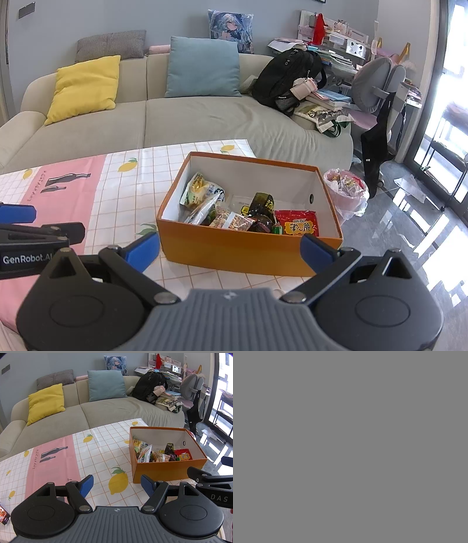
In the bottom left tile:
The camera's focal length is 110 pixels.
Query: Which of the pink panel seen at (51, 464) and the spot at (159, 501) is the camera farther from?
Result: the pink panel seen at (51, 464)
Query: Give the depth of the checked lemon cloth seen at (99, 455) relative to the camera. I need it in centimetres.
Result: roughly 52.1 cm
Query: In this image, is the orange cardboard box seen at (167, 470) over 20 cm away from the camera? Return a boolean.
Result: true
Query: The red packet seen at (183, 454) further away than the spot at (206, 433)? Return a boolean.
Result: false
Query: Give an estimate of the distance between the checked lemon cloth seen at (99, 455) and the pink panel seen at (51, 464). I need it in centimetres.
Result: roughly 25.8 cm
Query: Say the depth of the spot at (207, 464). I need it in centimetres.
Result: roughly 107.3 cm
